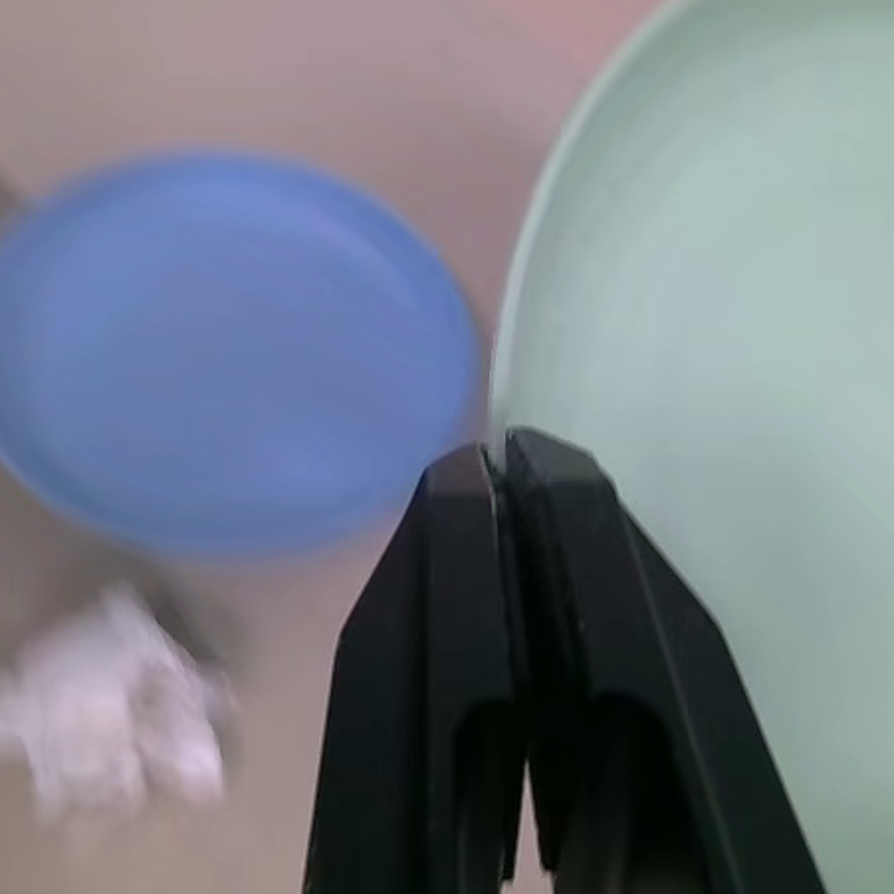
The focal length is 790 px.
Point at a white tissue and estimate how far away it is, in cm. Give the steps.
Position in the image: (102, 704)
Edges: (24, 650), (179, 795)
Apparent size = sqrt((179 - 24)^2 + (795 - 650)^2) = 212 px
Real size ≈ 6.8 cm
Depth = focal length * real size / apparent size = 790 * 6.8 / 212 = 25.3 cm
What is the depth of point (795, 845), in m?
0.06
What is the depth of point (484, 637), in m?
0.06
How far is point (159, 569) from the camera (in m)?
0.27
